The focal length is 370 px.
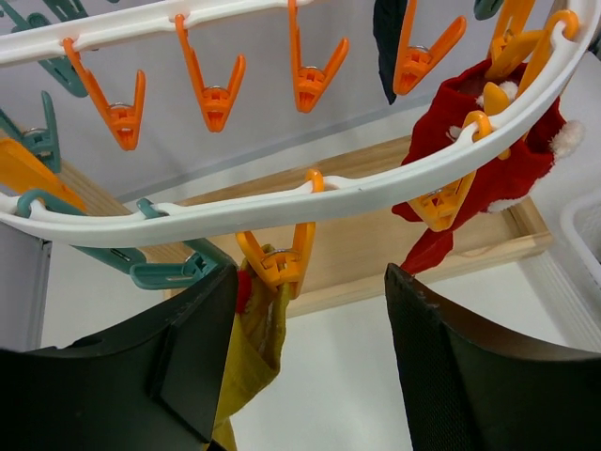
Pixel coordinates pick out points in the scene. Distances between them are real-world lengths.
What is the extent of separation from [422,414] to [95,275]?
2.356 feet

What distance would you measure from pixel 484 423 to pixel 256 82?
24.36 inches

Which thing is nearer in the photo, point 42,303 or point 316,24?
point 316,24

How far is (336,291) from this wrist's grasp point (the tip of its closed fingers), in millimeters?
379

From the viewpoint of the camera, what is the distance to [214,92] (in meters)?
0.212

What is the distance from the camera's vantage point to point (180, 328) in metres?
0.089

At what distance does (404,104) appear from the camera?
0.712 meters

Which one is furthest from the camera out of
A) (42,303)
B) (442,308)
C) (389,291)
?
(42,303)

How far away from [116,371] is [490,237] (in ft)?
1.905

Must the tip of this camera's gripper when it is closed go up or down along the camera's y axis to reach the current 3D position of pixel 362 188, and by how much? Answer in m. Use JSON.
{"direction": "up", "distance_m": 0.032}

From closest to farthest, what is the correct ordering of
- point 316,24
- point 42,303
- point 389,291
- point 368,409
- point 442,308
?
point 442,308 < point 389,291 < point 368,409 < point 316,24 < point 42,303

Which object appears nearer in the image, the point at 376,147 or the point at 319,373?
the point at 319,373

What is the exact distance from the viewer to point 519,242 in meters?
0.493

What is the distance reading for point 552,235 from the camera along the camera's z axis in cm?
48.7

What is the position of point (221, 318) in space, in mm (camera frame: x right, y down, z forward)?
(-29, 31, 125)

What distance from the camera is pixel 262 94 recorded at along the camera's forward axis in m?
0.631

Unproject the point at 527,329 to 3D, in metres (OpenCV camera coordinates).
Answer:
(0.299, 0.139, 0.490)

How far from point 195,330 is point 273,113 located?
0.620 metres

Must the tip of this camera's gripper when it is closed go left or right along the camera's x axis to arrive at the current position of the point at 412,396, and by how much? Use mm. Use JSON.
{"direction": "right", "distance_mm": 30}

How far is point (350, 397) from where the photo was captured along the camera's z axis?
49.9 cm

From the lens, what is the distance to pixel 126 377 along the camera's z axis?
0.064 m

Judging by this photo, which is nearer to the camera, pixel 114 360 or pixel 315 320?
pixel 114 360

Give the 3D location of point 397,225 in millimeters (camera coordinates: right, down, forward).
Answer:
(149, 0, 592)

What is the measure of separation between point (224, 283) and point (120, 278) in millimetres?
619

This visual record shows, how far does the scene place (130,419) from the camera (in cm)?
6.8

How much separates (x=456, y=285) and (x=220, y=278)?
484 mm

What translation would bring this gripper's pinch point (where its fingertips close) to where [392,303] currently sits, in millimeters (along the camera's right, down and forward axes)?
(31, 9, -14)
